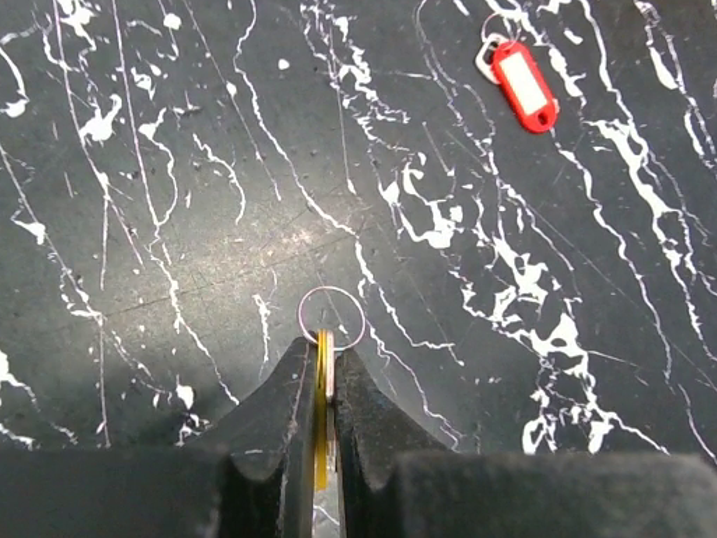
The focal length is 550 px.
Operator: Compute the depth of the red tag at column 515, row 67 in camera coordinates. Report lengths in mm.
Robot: The red tag at column 515, row 67 lies at roughly 274mm from the camera.
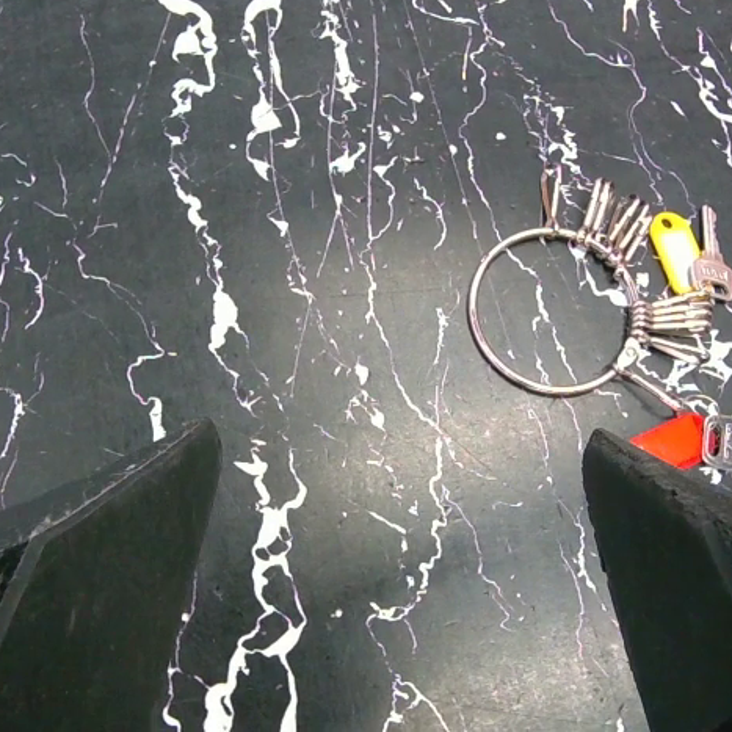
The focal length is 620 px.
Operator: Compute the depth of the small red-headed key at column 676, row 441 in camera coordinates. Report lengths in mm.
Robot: The small red-headed key at column 676, row 441 lies at roughly 274mm from the camera.
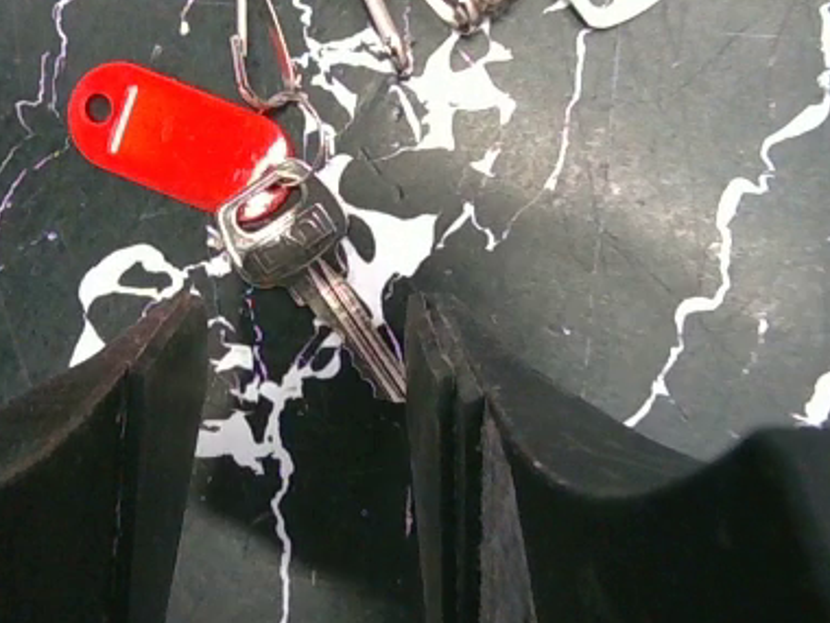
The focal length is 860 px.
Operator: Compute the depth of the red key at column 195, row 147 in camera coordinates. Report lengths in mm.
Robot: The red key at column 195, row 147 lies at roughly 171mm from the camera.
